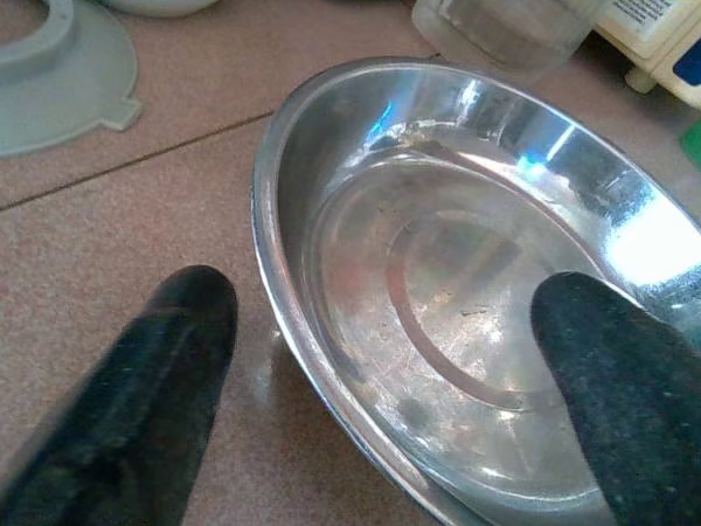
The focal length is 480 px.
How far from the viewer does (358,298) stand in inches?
5.66

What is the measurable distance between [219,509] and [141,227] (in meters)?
0.074

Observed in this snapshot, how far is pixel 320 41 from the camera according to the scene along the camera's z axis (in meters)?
0.211

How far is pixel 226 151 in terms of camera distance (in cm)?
15.4

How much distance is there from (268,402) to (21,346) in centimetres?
5.4

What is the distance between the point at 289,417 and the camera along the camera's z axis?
0.112 metres

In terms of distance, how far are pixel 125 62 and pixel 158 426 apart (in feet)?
0.448

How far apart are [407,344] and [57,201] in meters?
0.103

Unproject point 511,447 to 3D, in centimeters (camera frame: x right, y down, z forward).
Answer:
(4.4, 5.1, 12.8)

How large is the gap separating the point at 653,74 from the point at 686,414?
0.287 m

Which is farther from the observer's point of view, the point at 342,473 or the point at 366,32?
the point at 366,32

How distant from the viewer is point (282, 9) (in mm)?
212

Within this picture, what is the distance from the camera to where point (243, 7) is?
20.1cm

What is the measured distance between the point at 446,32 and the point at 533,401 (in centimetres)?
18.7

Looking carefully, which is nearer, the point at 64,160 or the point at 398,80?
the point at 64,160

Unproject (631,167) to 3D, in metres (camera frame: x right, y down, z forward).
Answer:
(0.112, -0.038, 0.184)

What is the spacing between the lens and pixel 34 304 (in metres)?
0.107

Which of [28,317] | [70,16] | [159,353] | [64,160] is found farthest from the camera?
[70,16]

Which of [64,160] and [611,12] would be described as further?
[611,12]

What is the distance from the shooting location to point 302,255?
141 mm

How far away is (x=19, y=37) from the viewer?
148 millimetres

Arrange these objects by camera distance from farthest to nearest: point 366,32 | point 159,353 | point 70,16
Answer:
1. point 366,32
2. point 70,16
3. point 159,353

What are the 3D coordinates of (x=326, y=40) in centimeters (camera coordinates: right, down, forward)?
(-1.1, -10.1, 21.3)
